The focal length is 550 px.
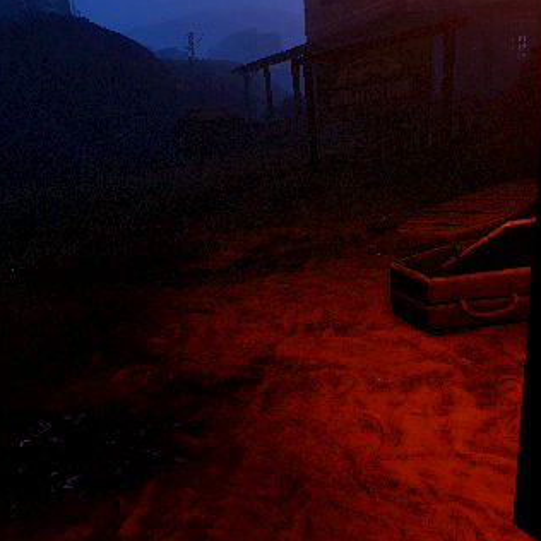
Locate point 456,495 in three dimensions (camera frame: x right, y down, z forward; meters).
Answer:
(0.67, 0.83, 2.02)

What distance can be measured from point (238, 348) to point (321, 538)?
1791 millimetres

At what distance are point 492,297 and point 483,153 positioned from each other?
5.56 metres

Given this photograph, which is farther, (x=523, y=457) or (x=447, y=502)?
(x=447, y=502)

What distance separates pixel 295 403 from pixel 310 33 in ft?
103

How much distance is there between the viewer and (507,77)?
2678cm

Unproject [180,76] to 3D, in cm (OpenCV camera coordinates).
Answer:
(-629, -1294, 3855)

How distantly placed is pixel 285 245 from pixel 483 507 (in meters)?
4.13

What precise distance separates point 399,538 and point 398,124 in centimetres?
1091

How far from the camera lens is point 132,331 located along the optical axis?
4.12m

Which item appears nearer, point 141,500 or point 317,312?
point 141,500

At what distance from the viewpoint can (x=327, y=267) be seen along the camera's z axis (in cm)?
519

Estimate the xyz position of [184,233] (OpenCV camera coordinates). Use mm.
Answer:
(-1098, -432, 6844)

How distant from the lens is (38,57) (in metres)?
29.7

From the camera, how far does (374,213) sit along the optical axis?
279 inches

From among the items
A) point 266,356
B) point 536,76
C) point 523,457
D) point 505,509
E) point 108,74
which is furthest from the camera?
point 108,74

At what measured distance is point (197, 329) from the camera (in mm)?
3970

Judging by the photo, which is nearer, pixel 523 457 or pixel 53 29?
pixel 523 457

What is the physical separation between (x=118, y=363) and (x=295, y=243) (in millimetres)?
2875

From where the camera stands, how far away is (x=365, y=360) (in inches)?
128

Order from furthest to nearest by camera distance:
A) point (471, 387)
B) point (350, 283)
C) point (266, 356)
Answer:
1. point (350, 283)
2. point (266, 356)
3. point (471, 387)

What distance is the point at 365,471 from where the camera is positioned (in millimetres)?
2227

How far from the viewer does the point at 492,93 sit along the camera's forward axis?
2309 cm
